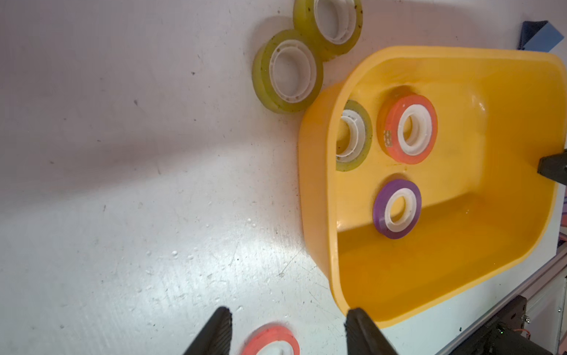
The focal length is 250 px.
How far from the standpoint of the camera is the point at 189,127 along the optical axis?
15.4 centimetres

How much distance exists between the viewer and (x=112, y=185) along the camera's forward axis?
0.462 ft

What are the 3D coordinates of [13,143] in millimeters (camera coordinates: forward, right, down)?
(121, -131, -15)

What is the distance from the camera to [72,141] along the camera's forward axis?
131 mm

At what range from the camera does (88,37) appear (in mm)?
128

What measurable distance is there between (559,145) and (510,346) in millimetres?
287

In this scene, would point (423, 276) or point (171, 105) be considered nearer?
point (171, 105)

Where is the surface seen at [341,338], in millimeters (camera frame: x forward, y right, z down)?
(240, 58, 150)

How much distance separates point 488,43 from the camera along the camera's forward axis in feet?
0.886

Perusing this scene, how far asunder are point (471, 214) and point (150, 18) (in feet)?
1.155

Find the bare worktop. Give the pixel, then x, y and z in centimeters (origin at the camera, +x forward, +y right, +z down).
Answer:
(86, 194), at (13.6, -10.8, 0.9)

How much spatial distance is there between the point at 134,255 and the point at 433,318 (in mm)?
347

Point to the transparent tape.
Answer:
(287, 70)

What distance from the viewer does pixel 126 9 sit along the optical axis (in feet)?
0.435

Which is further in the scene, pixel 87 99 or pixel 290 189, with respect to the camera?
pixel 290 189

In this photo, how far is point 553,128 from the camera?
0.737ft

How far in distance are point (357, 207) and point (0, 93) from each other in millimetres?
232

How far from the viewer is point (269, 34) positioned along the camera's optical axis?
0.167m

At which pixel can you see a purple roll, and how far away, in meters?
[396,208], 0.237 meters

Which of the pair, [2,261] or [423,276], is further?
[423,276]

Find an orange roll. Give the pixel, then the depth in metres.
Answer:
[406, 130], 0.224 metres
